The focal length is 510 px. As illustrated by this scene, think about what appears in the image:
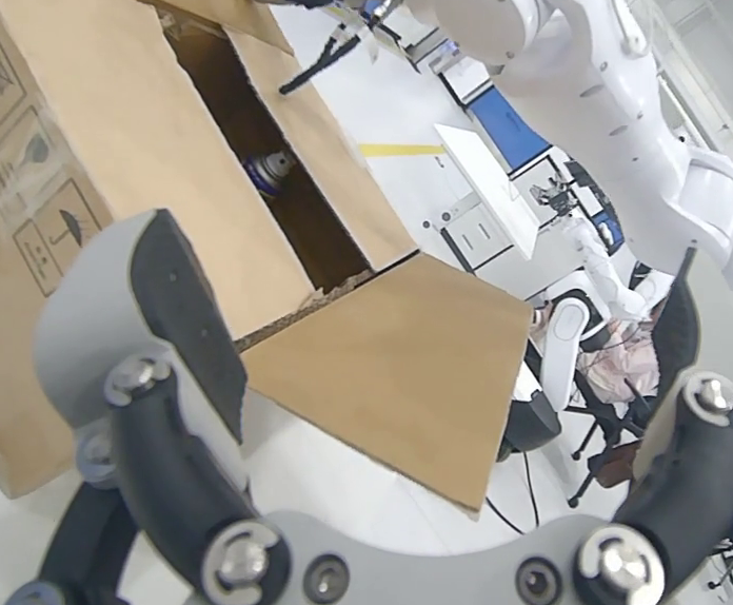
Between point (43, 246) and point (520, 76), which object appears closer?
point (43, 246)

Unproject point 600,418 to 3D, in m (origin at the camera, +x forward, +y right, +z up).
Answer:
(2.602, 1.218, -0.616)

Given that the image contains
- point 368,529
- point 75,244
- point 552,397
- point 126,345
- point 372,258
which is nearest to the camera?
point 126,345

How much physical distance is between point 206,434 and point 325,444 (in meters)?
0.436

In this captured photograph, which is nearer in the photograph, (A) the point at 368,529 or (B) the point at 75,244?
(B) the point at 75,244

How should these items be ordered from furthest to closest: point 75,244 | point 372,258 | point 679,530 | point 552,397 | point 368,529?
point 552,397, point 368,529, point 372,258, point 75,244, point 679,530

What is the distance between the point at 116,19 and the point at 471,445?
0.304 meters

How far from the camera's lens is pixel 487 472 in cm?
21.2

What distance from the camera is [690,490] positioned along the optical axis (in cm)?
6.8

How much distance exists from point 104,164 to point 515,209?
6.573ft

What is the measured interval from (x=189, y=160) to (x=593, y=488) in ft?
10.152

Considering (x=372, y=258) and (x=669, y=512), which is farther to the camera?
(x=372, y=258)

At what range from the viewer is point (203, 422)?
3.52 inches

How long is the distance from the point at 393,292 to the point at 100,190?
7.70 inches

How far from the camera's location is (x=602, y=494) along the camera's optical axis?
9.449ft

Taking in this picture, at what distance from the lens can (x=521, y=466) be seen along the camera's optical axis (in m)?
2.443

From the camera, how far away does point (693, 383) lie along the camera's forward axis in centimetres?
7.9

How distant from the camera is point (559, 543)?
6.5cm

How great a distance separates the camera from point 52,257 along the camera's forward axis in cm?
23.9

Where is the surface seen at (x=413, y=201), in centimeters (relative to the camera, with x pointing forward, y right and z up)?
(326.6, 30.8, 65.9)

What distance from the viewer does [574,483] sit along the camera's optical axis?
2810 millimetres

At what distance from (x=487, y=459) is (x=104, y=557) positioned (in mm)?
163

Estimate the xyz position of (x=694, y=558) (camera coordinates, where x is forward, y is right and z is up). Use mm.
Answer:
(64, 42, -34)
